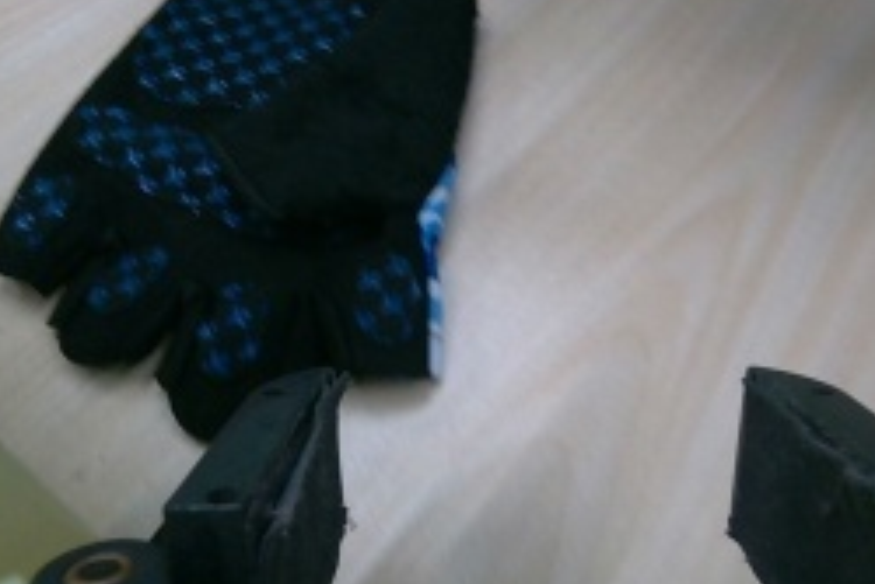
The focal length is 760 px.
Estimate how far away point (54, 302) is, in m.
0.150
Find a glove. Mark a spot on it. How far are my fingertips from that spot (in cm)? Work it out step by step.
Where the fingertips would meet: pixel (544, 417), depth: about 11.4 cm
Glove: pixel (225, 215), depth: about 15.3 cm
Ahead = object depth - fingertip depth = 15.3 - 11.4 = 3.9 cm
Right of the fingertips: about -6.1 cm
Down from the fingertips: about -3.8 cm
Distance = sqrt(ahead^2 + right^2 + down^2) = sqrt(3.9^2 + (-6.1)^2 + (-3.8)^2) = 8.2 cm
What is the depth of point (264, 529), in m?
0.067
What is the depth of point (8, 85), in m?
0.178
